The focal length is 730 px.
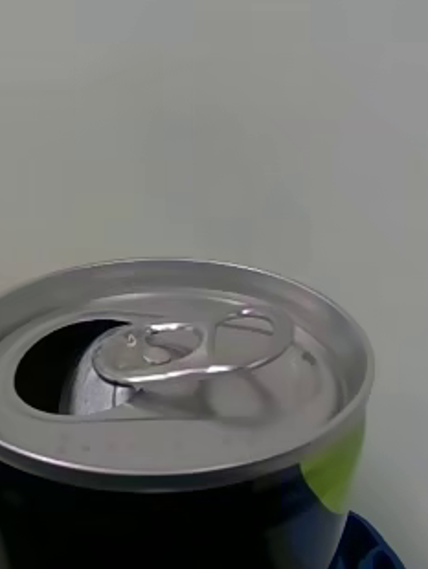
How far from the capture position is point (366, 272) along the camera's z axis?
17.71 inches

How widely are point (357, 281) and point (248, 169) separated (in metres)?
0.10

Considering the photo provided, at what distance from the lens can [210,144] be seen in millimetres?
482

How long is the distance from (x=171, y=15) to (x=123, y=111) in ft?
0.25

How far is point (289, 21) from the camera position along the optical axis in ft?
1.40

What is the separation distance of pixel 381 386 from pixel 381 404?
0.01 meters

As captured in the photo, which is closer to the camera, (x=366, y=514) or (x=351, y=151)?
(x=351, y=151)

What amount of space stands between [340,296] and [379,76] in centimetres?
13.6

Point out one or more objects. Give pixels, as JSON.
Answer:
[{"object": "can", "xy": [157, 514]}]

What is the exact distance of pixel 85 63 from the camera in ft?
1.70

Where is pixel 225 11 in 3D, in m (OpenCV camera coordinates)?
(0.007, -0.169, 0.448)

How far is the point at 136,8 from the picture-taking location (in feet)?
1.58

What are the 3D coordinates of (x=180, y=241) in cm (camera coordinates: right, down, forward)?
(-2.4, -3.1, 52.0)

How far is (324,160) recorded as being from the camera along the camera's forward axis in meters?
0.44

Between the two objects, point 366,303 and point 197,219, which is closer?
point 366,303

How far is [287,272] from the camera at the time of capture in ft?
1.57

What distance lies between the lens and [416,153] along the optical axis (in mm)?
412
